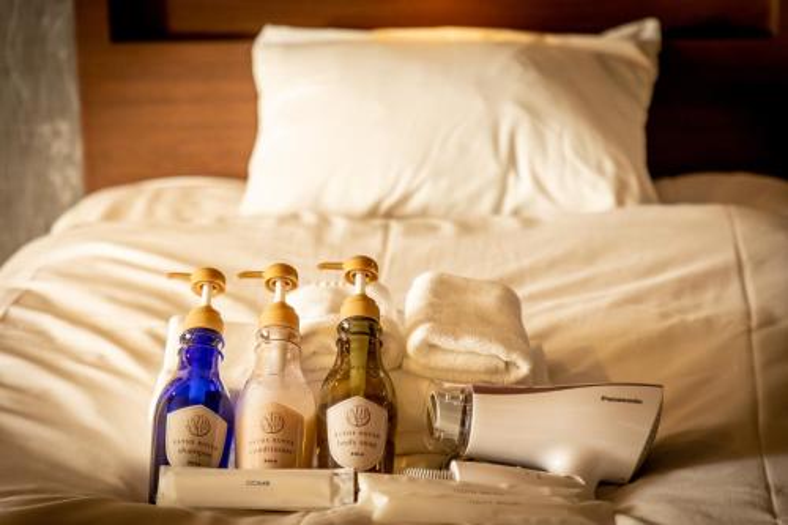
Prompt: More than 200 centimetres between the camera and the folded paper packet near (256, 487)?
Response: No

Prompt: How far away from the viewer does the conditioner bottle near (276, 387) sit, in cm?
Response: Looks like 166 centimetres.

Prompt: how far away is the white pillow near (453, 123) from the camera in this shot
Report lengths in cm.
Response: I'd estimate 265 centimetres.

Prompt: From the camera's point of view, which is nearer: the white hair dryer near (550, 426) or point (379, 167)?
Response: I'd say the white hair dryer near (550, 426).

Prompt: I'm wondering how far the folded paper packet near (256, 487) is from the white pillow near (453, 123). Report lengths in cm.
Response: Roughly 116 centimetres.

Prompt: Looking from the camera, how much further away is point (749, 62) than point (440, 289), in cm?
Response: 121 centimetres, approximately.

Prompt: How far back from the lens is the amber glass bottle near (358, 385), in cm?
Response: I'd say 167 centimetres.

